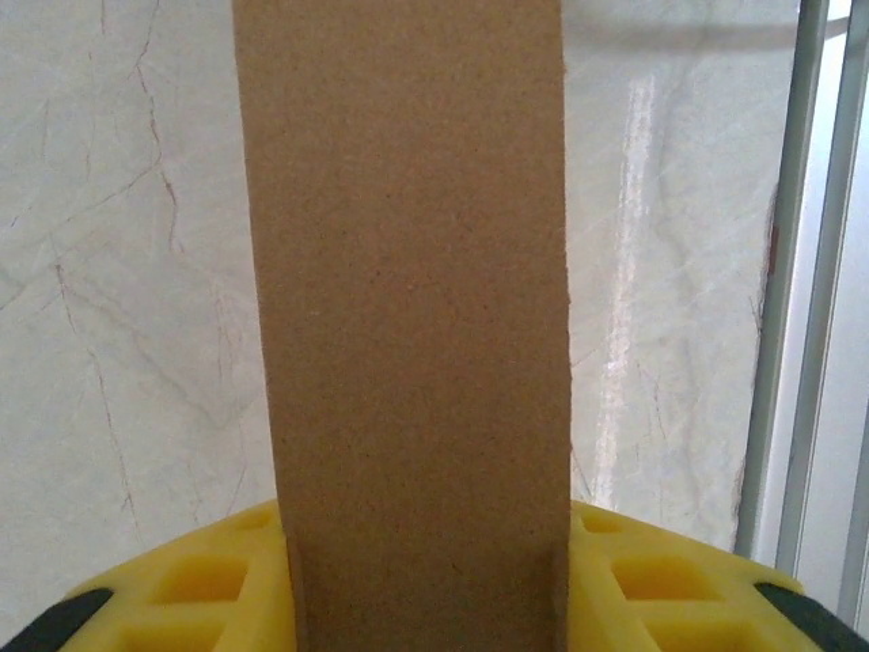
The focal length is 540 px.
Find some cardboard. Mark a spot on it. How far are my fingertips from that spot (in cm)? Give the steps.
Where the fingertips would meet: at (431, 529), depth ≈ 9.3 cm
Cardboard: at (405, 132), depth ≈ 6.7 cm
Forward = object depth - fingertip depth = 6.7 - 9.3 = -2.6 cm
Right of the fingertips ≈ -0.4 cm
Down from the fingertips ≈ -6.0 cm
Straight-line distance = sqrt(forward^2 + right^2 + down^2) = sqrt((-2.6)^2 + (-0.4)^2 + (-6.0)^2) = 6.6 cm
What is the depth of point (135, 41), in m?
0.196
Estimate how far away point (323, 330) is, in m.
0.070
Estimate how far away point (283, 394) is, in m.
0.071
